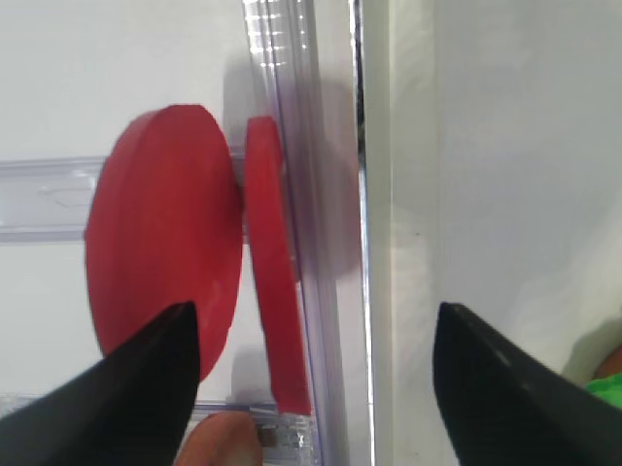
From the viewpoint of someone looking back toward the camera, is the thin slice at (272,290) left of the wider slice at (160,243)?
yes
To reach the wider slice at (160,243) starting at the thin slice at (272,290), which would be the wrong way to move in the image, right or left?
right
